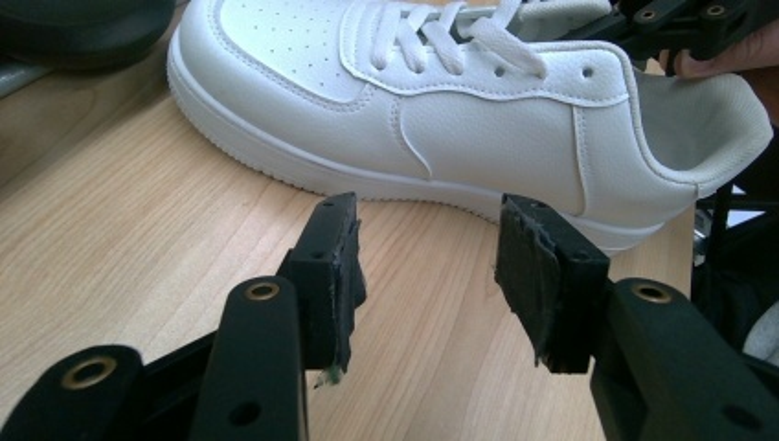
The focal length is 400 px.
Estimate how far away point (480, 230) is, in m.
0.229
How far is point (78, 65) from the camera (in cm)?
16.9
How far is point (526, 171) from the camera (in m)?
0.177
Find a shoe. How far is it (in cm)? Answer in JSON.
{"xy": [384, 100], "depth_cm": 16.4}
